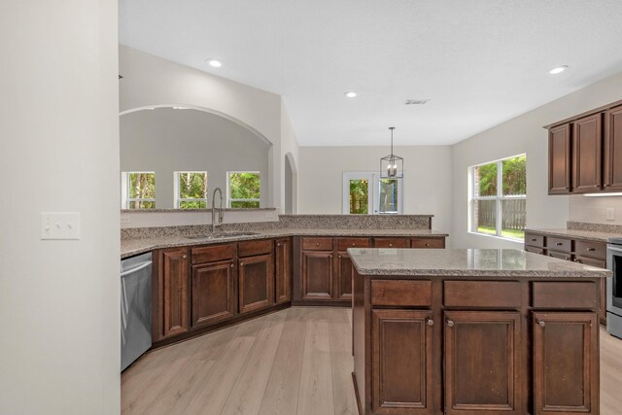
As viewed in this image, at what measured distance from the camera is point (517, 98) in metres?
4.55

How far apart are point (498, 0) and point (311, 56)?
164 cm

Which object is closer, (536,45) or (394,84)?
(536,45)

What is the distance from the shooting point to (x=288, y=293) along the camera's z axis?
3691mm

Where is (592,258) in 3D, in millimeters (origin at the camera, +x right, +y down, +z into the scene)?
(2721, 489, 3150)

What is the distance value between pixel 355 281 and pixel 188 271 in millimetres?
1499

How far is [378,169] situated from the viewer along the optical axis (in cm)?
813

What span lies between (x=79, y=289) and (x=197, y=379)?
3.60 ft

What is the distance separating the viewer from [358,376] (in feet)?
6.41

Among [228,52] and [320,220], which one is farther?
[320,220]

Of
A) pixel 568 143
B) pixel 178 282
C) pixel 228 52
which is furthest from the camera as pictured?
pixel 568 143

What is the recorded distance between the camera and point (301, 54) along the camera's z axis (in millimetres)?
3252

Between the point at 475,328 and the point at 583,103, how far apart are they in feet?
13.3

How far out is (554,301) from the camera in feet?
5.14

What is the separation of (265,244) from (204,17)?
2.11 m

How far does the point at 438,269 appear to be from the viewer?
1.60m

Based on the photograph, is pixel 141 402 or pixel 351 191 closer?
pixel 141 402

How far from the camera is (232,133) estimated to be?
23.0 ft

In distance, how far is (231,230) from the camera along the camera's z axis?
3.82 meters

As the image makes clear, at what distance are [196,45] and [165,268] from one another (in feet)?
6.77

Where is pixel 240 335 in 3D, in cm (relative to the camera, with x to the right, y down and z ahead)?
(-63, 115, 293)

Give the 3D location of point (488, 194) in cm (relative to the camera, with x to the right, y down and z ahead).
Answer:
(358, -25, 657)

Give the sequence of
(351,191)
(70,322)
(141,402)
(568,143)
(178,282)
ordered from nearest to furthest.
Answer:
(70,322) < (141,402) < (178,282) < (568,143) < (351,191)
